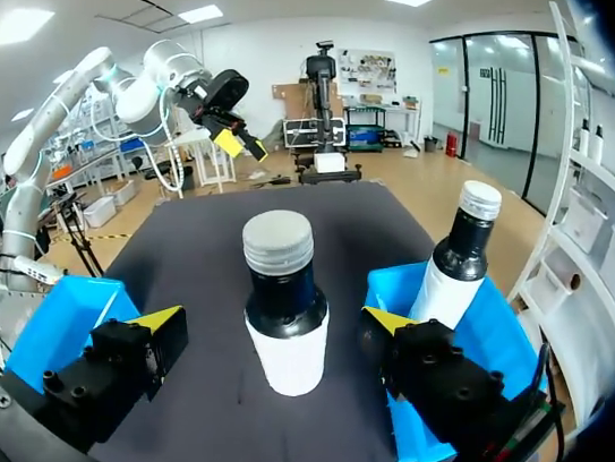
What is the distance between the camera and pixel (375, 117)?
=> About 3.8 m.
Work out how far pixel (202, 407) is from the camera's viewpoint.
=> About 0.2 m.
Would the bottle at (287, 315) be more than 0.06 m from the camera in this shot?
=> Yes.
Which has the larger distance to the camera, pixel (365, 270) or pixel (218, 228)?
=> Pixel (218, 228).
Pixel (375, 147) — depth?
=> About 3.7 m.
How far from the bottle at (287, 315) is pixel (428, 152)?
=> About 4.5 m.
From this vantage point, how far off is pixel (417, 123)?
=> About 3.9 m.
Can you estimate how far pixel (417, 123) is from pixel (375, 147)?
=> About 1.2 m.
